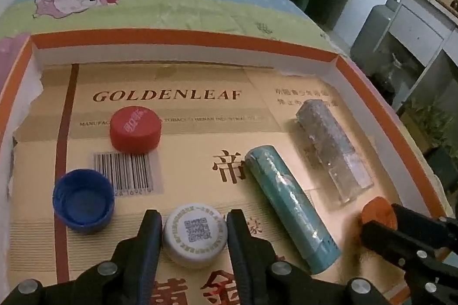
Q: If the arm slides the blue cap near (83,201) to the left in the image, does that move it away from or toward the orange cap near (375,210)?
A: away from
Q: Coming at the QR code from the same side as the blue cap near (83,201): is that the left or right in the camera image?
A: left
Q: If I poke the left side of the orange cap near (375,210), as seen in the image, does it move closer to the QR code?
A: no
